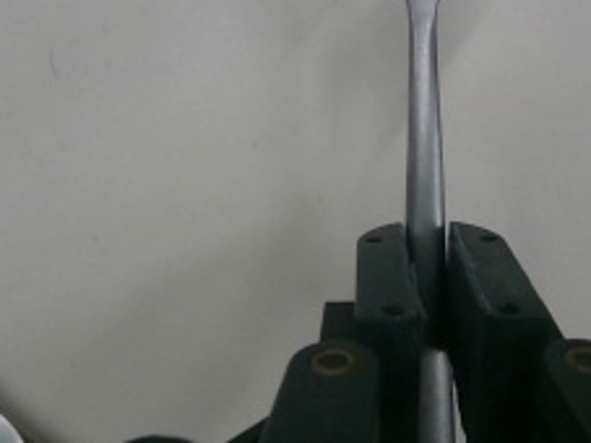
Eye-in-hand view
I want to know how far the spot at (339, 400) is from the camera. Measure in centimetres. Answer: Estimated at 6.1 centimetres.
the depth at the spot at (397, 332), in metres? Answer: It's about 0.073 metres away.
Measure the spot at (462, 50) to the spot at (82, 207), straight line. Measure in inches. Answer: Straight line: 3.9 inches.
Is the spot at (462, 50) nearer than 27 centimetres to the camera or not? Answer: Yep
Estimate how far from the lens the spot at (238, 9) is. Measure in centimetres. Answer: 13.6 centimetres or so.
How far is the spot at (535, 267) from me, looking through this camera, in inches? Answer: The depth is 5.5 inches.
